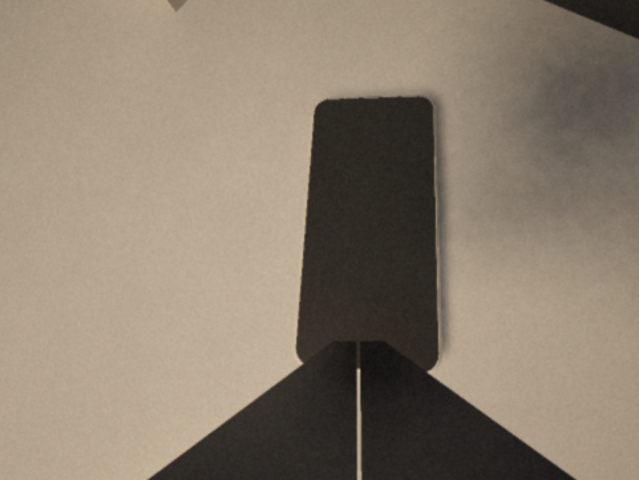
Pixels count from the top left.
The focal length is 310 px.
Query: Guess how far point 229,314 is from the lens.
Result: 7 inches
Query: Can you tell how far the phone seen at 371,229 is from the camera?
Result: 7 inches
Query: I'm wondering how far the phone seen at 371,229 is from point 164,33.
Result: 8 inches
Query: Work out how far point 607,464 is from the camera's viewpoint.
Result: 5 inches
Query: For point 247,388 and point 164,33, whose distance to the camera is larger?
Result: point 164,33
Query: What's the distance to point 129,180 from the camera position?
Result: 9 inches
